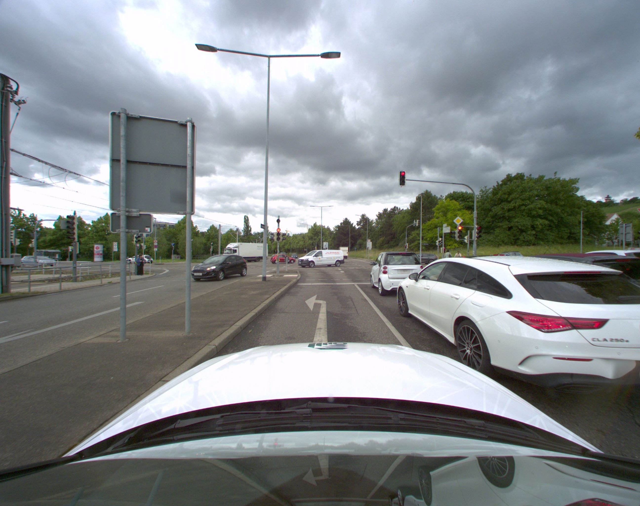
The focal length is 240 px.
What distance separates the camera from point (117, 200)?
13.1ft

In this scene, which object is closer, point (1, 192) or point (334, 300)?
point (334, 300)

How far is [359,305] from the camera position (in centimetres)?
683

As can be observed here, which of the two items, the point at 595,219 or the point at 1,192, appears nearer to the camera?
the point at 1,192

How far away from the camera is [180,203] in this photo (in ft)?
13.7

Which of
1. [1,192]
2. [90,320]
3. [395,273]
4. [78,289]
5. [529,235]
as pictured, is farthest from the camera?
[529,235]

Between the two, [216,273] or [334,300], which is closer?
[334,300]

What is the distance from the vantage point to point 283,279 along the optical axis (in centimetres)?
1258

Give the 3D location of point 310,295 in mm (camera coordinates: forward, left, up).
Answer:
(8641, 505, -1545)

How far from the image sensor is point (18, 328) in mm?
5084

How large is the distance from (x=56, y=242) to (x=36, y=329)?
80.4 metres

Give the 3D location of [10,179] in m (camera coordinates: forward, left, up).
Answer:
(9.09, 11.92, 2.68)

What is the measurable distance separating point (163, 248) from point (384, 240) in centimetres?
6119

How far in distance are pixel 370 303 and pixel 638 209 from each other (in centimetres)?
1752

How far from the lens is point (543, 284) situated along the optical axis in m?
2.50

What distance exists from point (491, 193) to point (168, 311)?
73754 mm

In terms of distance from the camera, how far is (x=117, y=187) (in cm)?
399

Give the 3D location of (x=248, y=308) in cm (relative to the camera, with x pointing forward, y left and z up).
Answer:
(593, 190, -139)

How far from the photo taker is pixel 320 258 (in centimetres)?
2573

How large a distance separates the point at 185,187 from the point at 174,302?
4815mm

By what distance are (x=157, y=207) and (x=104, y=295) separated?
780 cm

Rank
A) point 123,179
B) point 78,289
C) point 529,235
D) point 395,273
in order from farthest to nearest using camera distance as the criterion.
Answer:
point 529,235 → point 78,289 → point 395,273 → point 123,179

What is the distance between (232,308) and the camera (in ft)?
19.5
